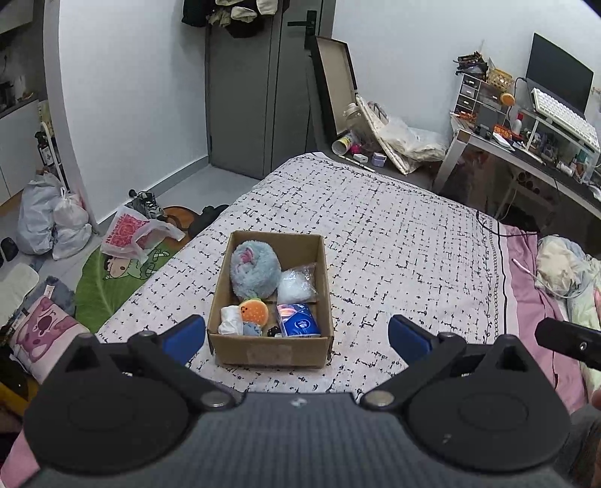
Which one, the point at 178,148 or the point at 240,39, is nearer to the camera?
the point at 240,39

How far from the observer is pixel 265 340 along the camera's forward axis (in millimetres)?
316

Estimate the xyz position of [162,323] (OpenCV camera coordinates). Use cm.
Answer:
(-22.0, 11.9, 40.7)

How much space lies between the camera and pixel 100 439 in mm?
37

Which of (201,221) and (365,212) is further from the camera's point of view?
(201,221)

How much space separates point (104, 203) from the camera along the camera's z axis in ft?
3.82

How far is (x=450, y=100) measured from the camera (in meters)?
0.95

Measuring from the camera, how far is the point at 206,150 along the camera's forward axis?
5.697 ft

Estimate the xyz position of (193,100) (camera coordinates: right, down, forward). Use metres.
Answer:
(-0.627, -0.903, 1.427)

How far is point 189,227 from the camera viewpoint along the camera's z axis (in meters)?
1.24

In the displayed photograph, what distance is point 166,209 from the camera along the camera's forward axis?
1.38 metres

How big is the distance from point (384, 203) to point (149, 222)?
97.7 cm

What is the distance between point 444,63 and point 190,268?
122.7cm

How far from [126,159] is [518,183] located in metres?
1.83

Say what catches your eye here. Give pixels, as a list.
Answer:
- box (271,300)

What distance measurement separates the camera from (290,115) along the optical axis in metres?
1.37

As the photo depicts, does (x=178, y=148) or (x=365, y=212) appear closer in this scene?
(x=365, y=212)

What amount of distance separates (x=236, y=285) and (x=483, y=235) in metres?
0.66
